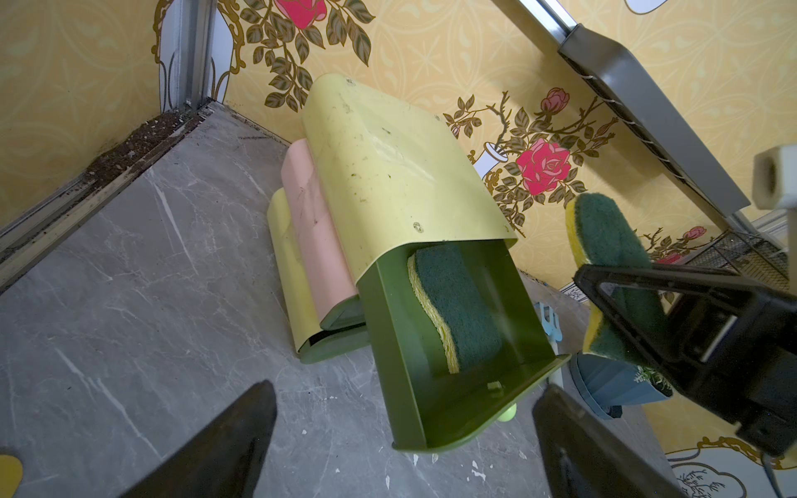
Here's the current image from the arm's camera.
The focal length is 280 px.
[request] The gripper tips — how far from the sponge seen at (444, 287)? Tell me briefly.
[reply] Approximately 7.0 inches.
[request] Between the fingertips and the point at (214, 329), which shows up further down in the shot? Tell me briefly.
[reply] The fingertips are further down in the shot.
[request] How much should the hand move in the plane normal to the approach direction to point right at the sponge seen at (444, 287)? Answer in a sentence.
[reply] Shift 1.7 inches right and 2.8 inches down.
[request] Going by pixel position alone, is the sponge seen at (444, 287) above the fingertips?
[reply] Yes.
